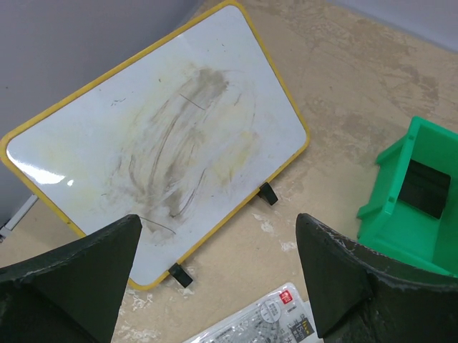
The whiteboard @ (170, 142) — how far ahead of the fingertips along the approach axis? No need to be exact.
To be level with the whiteboard, the gripper must still advance 0.15 m.
The whiteboard is to the right of the end effector, true? Answer yes or no.
no
